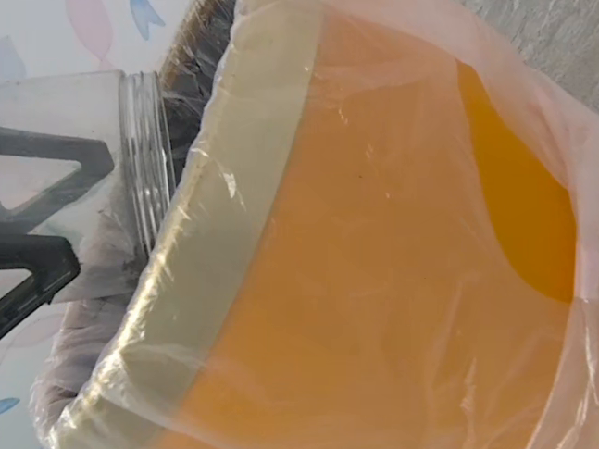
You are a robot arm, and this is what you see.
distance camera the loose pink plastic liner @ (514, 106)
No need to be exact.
Around 22 cm.
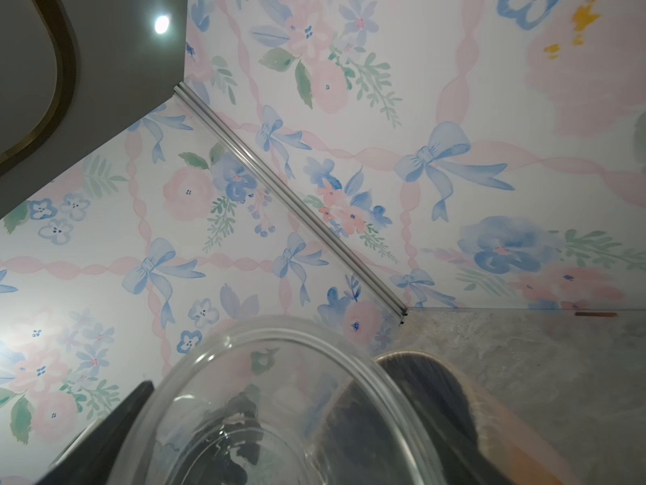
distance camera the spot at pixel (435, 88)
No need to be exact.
Around 45 cm.
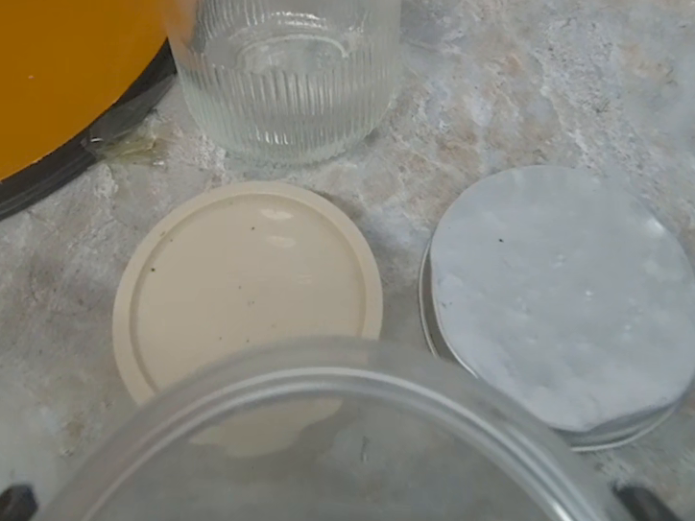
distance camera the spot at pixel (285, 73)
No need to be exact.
Around 19 cm.
